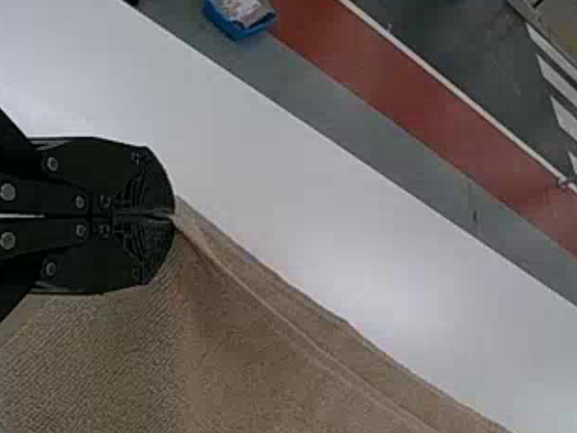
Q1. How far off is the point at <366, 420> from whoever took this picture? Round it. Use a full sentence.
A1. Judging by eye, the point at <366, 420> is 1 ft from the camera.

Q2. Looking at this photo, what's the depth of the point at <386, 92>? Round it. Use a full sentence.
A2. In camera coordinates, the point at <386, 92> has a depth of 8 ft.

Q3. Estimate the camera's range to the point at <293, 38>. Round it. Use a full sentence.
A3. The photo places the point at <293, 38> at a depth of 7 ft.

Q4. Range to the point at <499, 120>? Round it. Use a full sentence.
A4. The estimated depth of the point at <499, 120> from the camera is 10 ft.

